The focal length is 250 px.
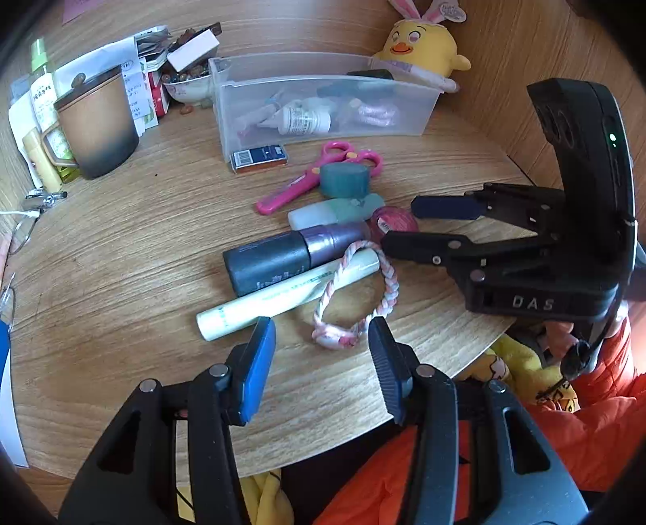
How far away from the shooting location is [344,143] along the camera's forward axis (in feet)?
0.755

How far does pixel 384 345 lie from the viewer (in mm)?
89

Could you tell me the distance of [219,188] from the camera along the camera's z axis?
0.184 meters

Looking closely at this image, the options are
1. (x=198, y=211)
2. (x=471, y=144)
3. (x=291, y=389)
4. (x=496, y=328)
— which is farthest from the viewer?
(x=471, y=144)

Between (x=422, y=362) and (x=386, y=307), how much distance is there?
39 mm

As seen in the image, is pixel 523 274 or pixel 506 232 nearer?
pixel 523 274

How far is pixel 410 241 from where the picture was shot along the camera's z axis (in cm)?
13.5

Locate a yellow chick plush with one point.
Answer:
[420,45]

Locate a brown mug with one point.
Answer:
(99, 127)

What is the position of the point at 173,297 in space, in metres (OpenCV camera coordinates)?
(-0.090, 0.022, 0.129)

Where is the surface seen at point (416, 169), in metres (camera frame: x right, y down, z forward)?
(0.098, -0.096, 0.233)

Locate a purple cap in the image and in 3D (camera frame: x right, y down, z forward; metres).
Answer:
[334,242], at (0.007, -0.011, 0.141)

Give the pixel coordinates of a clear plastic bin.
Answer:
(404, 115)

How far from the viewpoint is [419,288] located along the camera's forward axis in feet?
0.499

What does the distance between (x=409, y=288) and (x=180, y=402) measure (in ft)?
0.457

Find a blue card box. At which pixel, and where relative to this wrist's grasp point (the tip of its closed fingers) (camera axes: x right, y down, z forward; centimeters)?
(261, 158), offset (-5.5, -12.6, 7.1)

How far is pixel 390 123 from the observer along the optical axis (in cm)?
25.1

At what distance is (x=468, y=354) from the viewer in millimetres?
128

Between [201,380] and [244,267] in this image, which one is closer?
[201,380]

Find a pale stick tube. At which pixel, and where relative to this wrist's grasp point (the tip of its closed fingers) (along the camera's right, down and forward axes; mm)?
(283, 297), offset (-20, -17, -8)

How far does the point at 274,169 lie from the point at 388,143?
13.9 centimetres

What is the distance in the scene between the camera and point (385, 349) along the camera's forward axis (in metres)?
0.087

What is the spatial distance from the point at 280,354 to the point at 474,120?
507 millimetres
